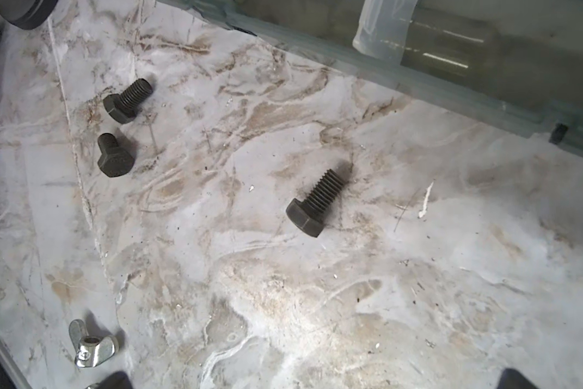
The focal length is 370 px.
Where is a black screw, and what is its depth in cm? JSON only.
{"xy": [306, 212], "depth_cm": 19.8}
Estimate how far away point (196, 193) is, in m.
0.260
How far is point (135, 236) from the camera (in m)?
0.287
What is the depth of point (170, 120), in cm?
27.6
